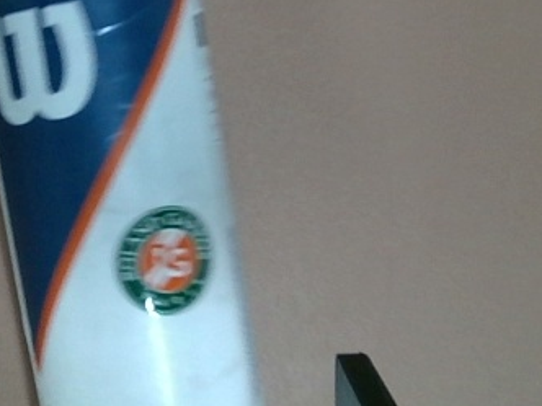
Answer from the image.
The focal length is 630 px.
1. If the end effector should aim straight at the can seen at (88, 39), what in-plane move is needed? Measure in cm. Roughly is fine. Spell it out.
left two centimetres; up eight centimetres
